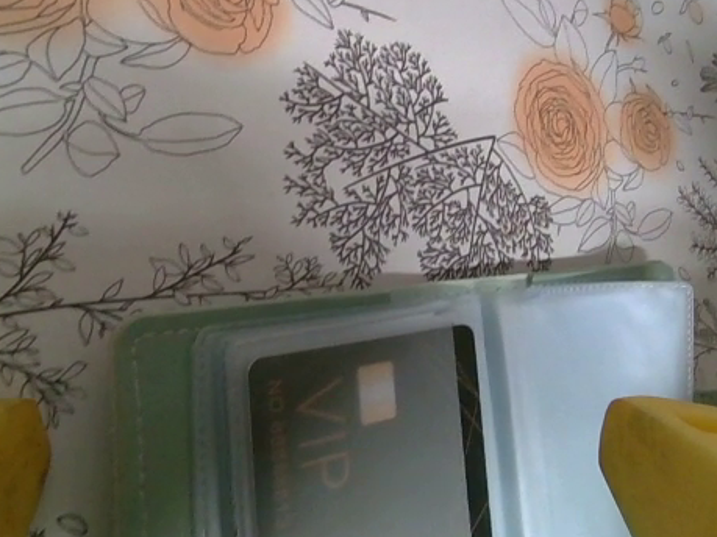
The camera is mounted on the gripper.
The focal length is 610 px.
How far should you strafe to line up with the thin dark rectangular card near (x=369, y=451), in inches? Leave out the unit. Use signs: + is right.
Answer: 0.2
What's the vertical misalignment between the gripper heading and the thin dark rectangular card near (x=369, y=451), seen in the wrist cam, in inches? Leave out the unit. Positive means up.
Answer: -0.9
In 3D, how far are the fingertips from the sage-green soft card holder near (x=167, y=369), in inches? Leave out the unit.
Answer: 1.3
